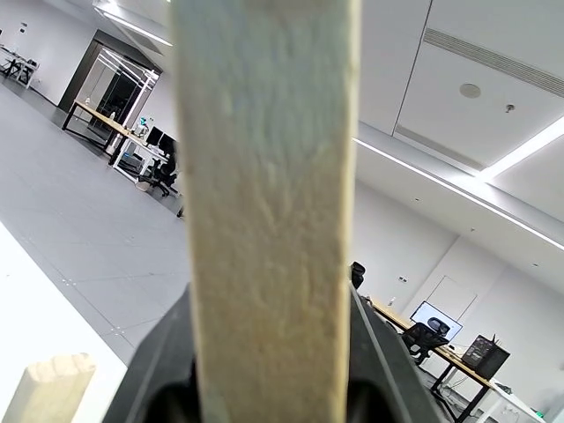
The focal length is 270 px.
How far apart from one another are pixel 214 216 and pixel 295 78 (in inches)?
1.15

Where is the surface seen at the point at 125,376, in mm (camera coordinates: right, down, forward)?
(-34, 31, 60)

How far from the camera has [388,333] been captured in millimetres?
68

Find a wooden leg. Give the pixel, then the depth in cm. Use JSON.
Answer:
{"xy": [269, 221], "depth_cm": 5.2}

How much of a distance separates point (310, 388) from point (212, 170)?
0.050 m

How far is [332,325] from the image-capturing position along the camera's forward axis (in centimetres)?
5.5

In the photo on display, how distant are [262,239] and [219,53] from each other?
34 millimetres

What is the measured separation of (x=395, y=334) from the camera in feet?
0.224

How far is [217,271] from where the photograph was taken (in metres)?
0.054

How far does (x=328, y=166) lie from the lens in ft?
0.166

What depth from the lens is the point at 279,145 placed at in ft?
0.164

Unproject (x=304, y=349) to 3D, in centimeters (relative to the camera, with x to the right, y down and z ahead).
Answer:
(0.6, 2.4, 5.6)

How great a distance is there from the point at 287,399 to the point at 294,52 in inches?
2.72

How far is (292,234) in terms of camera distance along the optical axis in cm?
5.2

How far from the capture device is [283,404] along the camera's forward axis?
60mm
